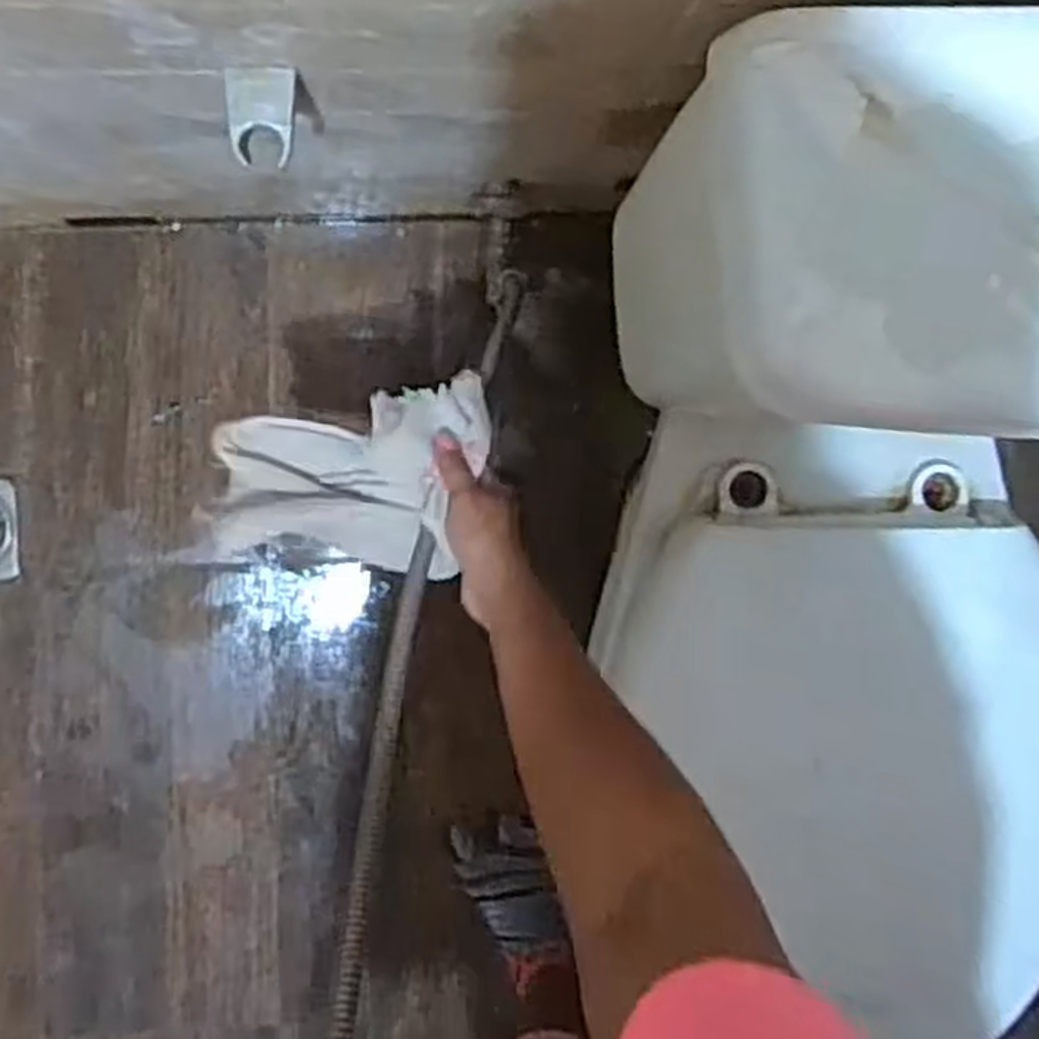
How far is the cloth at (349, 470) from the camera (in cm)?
78.4
